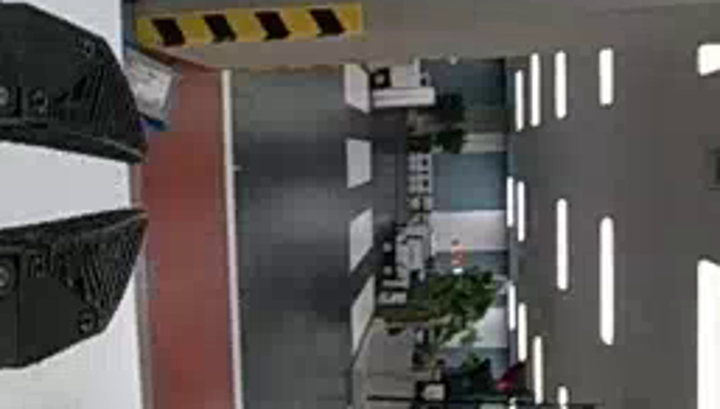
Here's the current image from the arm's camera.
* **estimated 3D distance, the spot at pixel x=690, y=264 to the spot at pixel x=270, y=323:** 283 centimetres.
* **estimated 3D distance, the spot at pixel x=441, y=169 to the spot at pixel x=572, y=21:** 1070 centimetres.
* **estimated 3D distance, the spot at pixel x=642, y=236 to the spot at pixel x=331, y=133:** 290 centimetres.
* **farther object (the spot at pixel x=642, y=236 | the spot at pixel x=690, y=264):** The spot at pixel x=642, y=236.
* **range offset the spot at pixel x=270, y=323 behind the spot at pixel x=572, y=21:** 182 centimetres.
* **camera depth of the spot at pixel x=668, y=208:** 453 centimetres.
